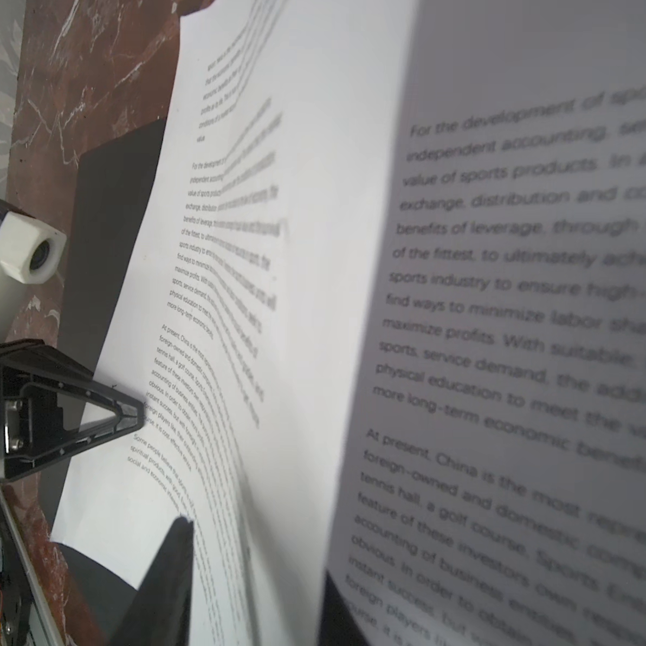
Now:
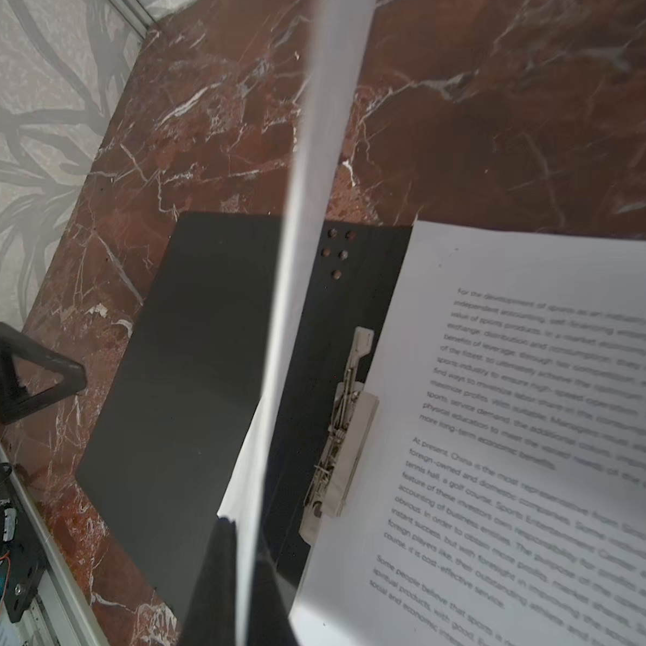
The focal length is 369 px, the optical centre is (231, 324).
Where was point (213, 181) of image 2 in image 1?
[103, 102]
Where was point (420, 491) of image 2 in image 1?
[392, 523]
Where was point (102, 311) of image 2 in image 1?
[37, 304]
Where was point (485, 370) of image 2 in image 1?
[485, 277]
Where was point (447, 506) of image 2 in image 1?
[443, 552]
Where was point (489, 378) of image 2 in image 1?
[496, 291]
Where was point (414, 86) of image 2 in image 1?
out of view
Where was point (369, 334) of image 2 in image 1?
moved
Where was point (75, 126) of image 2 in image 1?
out of view
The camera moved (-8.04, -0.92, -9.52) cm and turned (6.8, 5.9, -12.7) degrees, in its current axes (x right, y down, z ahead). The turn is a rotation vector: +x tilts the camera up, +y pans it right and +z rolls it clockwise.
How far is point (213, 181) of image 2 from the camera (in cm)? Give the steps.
Match in image 1: (103, 102)
Lens distortion: small, but non-square pixels can throw off triangulation
Estimated depth ≈ 40.6 cm
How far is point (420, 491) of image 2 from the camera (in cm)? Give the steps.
Match in image 1: (392, 523)
Lens distortion: small, but non-square pixels can throw off triangulation
Estimated depth ≈ 19.9 cm
